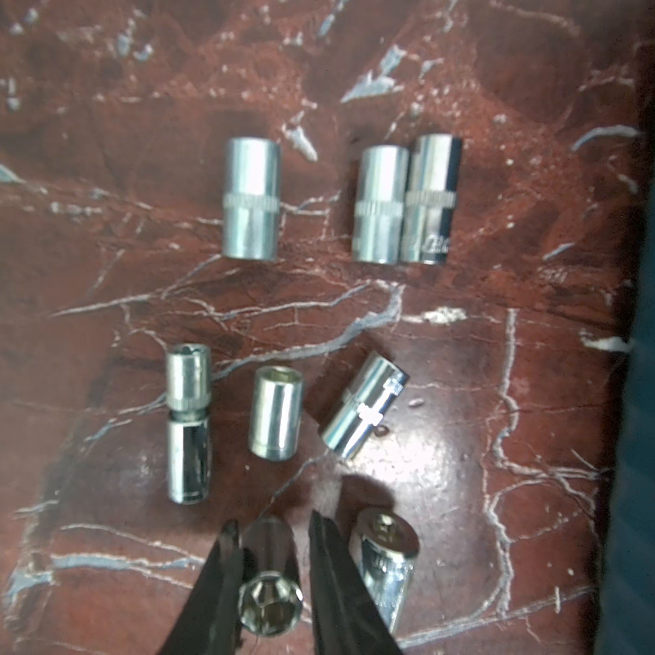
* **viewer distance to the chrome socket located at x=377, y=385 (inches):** 3.5
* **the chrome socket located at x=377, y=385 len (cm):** 2.5
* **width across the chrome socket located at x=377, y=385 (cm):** 1.1
